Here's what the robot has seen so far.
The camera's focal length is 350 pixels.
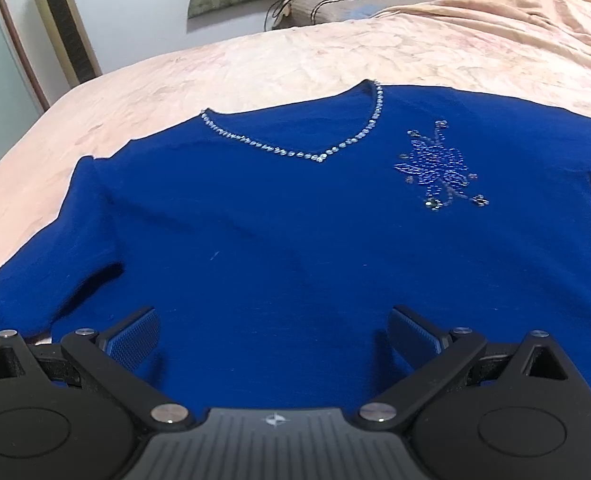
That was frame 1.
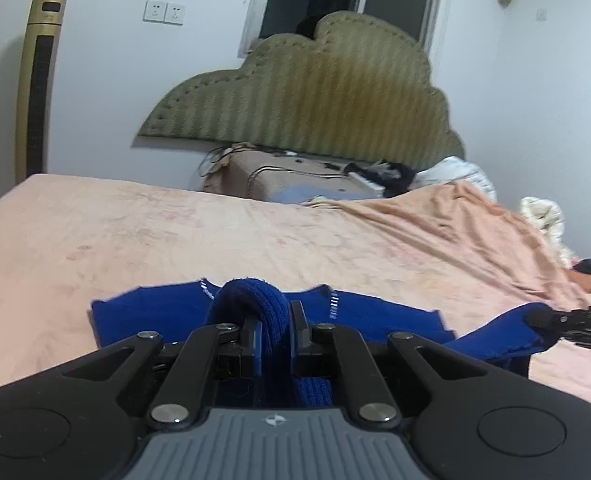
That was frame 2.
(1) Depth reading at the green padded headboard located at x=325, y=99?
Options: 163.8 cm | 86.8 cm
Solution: 163.8 cm
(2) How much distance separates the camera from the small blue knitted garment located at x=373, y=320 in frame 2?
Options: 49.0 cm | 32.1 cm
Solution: 49.0 cm
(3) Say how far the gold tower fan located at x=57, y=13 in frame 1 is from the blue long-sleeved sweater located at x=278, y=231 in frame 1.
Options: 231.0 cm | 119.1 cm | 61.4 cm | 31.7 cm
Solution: 119.1 cm
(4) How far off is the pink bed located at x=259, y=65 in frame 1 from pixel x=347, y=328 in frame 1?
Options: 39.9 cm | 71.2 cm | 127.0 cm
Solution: 39.9 cm
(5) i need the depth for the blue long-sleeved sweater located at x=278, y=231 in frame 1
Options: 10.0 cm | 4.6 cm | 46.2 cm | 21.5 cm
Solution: 21.5 cm
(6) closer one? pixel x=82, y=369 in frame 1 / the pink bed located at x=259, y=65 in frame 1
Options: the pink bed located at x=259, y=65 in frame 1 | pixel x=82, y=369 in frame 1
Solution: pixel x=82, y=369 in frame 1
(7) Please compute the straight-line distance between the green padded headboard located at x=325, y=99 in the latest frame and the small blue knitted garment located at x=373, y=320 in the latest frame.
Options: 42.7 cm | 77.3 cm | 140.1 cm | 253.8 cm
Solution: 140.1 cm
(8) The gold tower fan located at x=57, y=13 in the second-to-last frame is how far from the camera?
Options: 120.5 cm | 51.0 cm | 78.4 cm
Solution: 78.4 cm
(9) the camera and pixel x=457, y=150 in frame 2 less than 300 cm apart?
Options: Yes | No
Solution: Yes
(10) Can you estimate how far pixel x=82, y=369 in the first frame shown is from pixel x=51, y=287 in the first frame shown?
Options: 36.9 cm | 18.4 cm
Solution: 18.4 cm
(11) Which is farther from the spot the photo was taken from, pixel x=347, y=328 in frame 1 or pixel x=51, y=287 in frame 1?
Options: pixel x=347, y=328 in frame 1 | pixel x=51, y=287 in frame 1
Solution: pixel x=51, y=287 in frame 1
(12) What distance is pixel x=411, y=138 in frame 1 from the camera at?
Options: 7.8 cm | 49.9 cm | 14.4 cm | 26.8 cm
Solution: 26.8 cm
